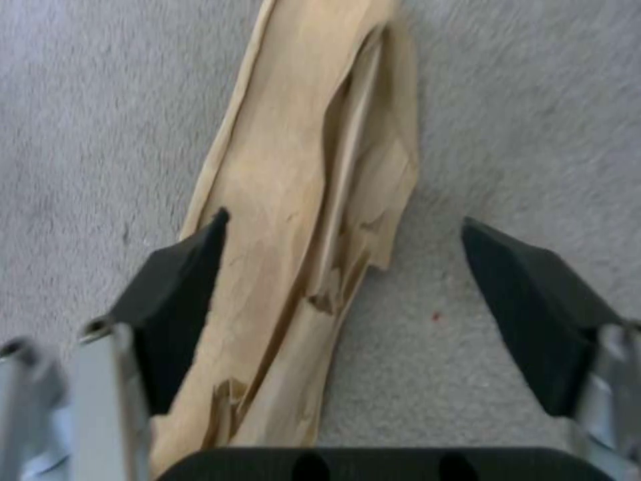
Compute the norm of the vector from the point at 575,35 to the point at 535,284.
A) 3.9in
B) 7.9in
Answer: A) 3.9in
Is the point at 575,35 further back in the scene than the point at 87,230?
A) No
B) Yes
Answer: A) No
the depth at the point at 542,29?
A) 2.6in
B) 5.5in
Answer: B) 5.5in
Which sits closer to the camera, the point at 55,68 or the point at 469,114, in this frame?
A) the point at 55,68
B) the point at 469,114
Answer: B) the point at 469,114
